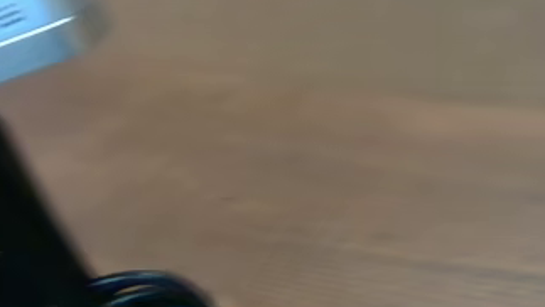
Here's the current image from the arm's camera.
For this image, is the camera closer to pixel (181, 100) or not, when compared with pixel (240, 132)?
Nope

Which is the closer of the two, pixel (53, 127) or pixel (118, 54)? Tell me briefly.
Pixel (53, 127).

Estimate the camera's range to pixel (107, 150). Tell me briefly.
About 73.8 centimetres from the camera.

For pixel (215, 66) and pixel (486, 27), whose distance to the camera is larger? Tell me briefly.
Looks like pixel (215, 66).

